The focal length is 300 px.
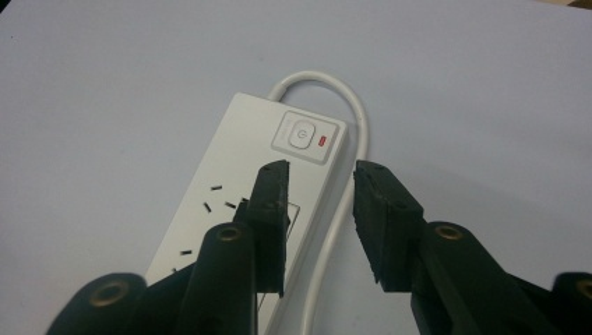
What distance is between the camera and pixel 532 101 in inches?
7.61

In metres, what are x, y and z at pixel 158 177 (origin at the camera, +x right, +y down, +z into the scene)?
(-0.105, 0.008, 0.234)

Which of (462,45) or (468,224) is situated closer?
(468,224)

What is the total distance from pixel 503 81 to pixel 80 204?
0.326 m

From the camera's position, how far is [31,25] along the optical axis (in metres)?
0.328

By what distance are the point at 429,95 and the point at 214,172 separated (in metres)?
0.155

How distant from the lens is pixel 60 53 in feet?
1.000

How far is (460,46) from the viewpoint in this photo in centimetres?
21.5

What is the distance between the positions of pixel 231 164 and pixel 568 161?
0.205 m

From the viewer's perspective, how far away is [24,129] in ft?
0.926

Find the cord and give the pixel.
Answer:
(360, 113)

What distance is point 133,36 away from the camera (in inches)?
11.35

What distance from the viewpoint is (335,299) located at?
0.596 ft

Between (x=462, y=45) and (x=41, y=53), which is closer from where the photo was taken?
(x=462, y=45)

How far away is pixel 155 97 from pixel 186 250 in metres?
0.145

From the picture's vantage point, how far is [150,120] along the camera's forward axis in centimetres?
25.3

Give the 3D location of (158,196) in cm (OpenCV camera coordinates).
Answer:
(-10.3, 2.1, 22.9)

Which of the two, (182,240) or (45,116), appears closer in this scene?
(182,240)
